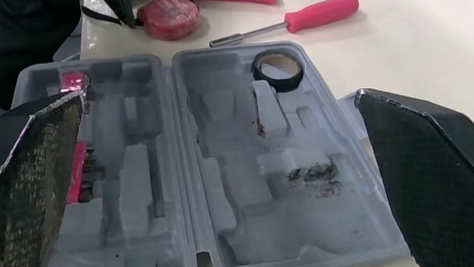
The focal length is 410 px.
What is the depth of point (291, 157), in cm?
27.6
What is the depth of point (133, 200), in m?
0.256
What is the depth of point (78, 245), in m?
0.235
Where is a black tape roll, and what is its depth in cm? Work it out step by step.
Location: (282, 63)
Edges: (255, 57), (299, 81)
Size in the image = sqrt((299 - 255)**2 + (81 - 57)**2) = 50 px
Physical size ~ 4.4 cm
Distance = focal length * physical size / size in the image = 410 * 4.4 / 50 = 36.1 cm
